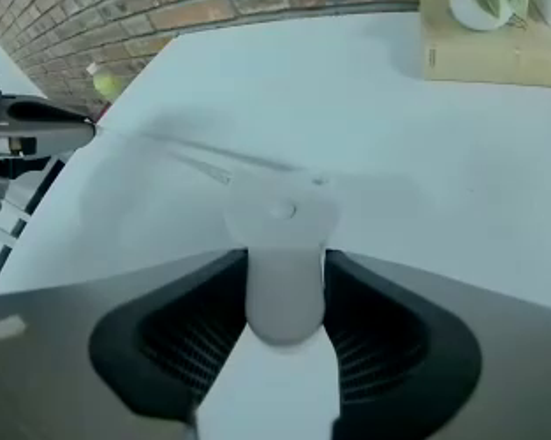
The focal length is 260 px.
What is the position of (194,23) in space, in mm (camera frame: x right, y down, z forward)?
(-171, -373, 415)

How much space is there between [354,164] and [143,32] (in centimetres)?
60.6

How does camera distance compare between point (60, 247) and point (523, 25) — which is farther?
point (60, 247)

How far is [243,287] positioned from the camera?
0.116 metres

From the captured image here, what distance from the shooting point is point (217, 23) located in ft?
1.304

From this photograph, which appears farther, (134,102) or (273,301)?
(134,102)

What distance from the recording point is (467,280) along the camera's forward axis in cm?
15.7

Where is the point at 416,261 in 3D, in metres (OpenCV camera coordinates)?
(0.093, 0.032, 0.174)

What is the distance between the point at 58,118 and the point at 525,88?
0.486 metres

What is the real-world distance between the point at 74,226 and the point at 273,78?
0.314 m

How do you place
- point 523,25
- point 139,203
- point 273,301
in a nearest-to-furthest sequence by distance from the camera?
1. point 273,301
2. point 523,25
3. point 139,203

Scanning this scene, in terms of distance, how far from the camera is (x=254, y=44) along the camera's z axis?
1.112ft

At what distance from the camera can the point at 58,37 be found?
2.077 feet

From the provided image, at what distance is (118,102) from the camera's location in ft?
1.313

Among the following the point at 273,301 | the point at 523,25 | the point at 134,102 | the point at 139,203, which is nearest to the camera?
the point at 273,301

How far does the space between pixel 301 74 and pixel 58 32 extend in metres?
0.940

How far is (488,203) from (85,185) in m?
0.448

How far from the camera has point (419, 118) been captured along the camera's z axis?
0.205 metres

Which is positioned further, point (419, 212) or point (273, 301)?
point (419, 212)

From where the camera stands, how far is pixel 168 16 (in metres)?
0.418

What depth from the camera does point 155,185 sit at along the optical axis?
0.284 m

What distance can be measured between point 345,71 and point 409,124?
0.105 meters

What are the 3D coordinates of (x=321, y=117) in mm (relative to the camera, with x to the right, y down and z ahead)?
(45, -99, 244)
